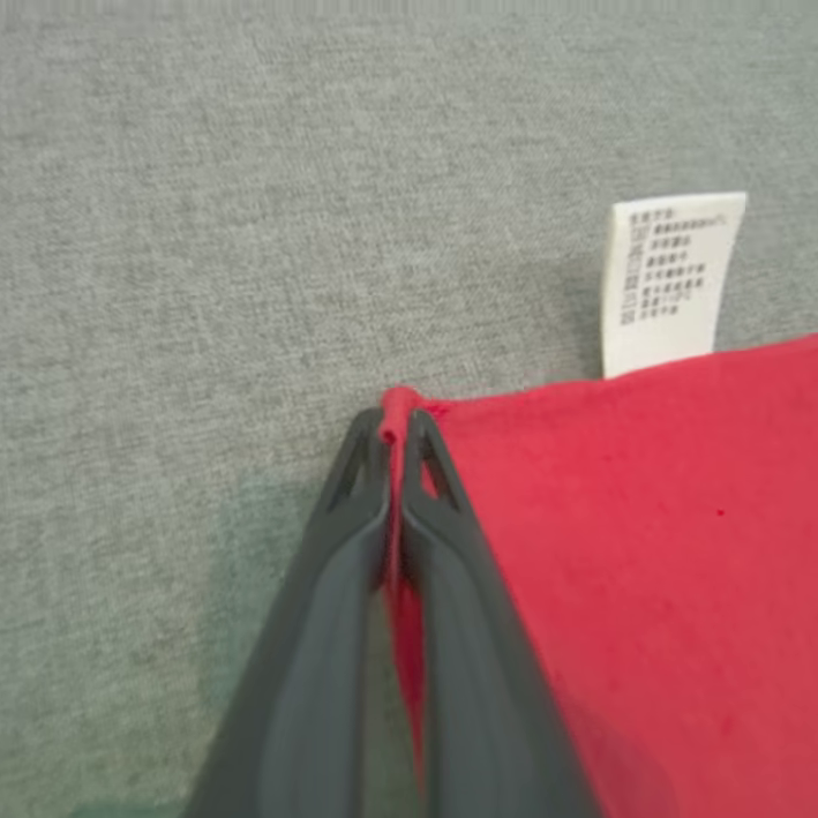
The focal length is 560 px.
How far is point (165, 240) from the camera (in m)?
0.107
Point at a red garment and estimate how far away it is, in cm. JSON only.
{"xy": [798, 520], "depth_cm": 10.9}
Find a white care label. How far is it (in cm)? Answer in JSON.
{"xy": [670, 234], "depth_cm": 10.3}
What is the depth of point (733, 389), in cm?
11.7
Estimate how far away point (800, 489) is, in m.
0.111
